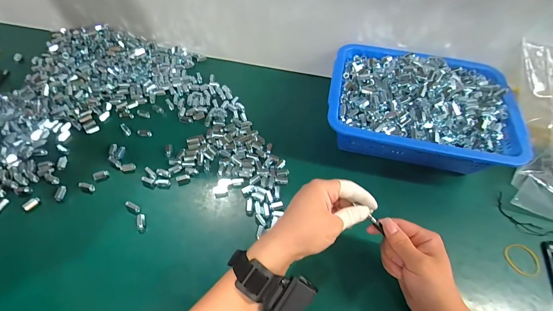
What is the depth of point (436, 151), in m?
0.46
